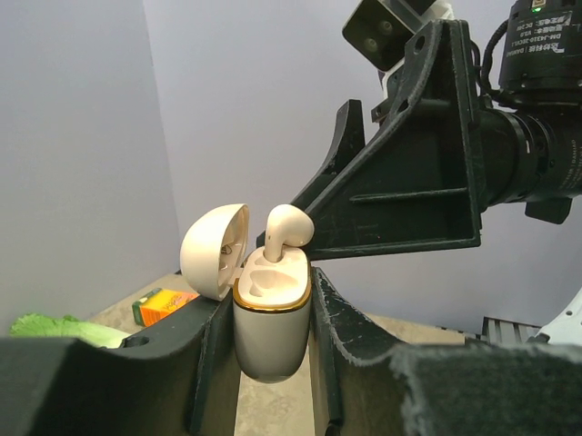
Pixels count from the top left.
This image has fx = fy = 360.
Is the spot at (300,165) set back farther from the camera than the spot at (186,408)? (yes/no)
yes
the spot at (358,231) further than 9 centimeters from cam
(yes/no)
yes
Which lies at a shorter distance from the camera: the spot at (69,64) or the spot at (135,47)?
That would be the spot at (69,64).
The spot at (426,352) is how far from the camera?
It's 3.3 centimeters away.
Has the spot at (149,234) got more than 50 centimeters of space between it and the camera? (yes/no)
yes
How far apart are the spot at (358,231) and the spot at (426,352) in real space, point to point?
I'd say 11.6 centimeters.
